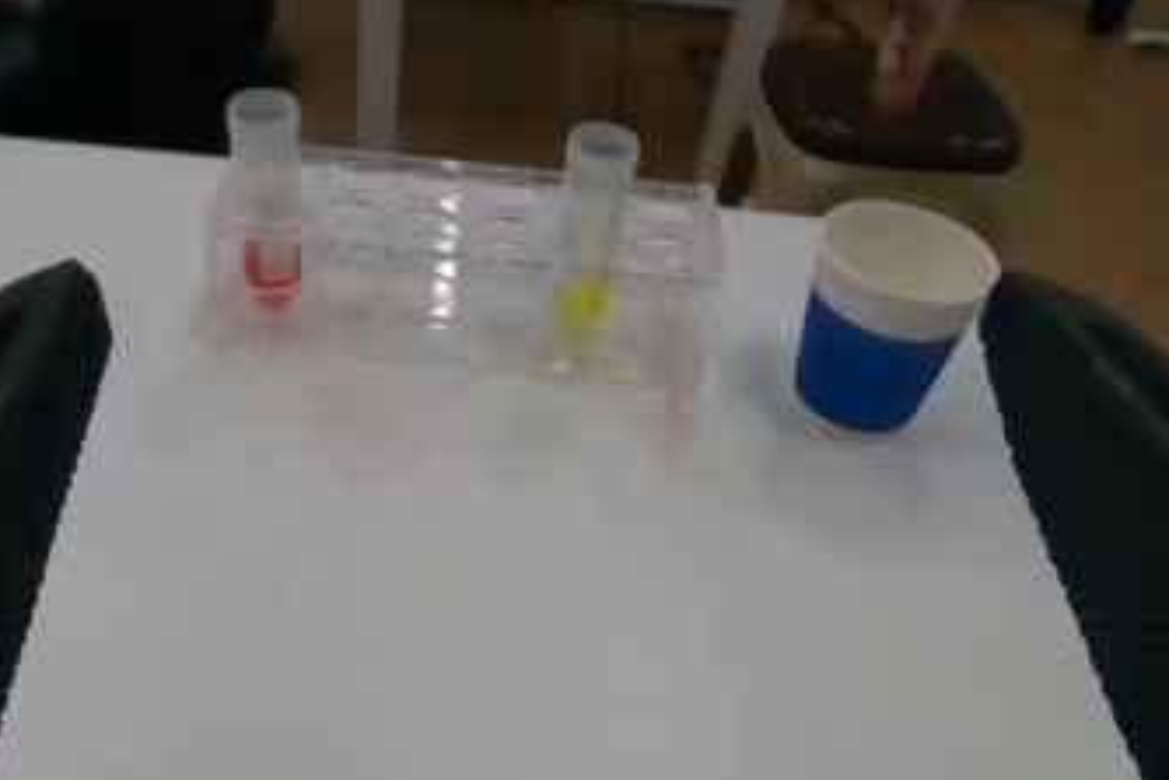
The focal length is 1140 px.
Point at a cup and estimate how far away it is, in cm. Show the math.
Location: (908, 267)
Edge pixels: (878, 432), (916, 212)
Apparent size = sqrt((916 - 878)**2 + (432 - 212)**2) = 223 px
True size ~ 10.1 cm
Distance from the camera = focal length * true size / apparent size = 1140 * 10.1 / 223 = 51.6 cm
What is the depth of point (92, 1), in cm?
87.9
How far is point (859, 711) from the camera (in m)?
0.417
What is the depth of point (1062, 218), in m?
2.102
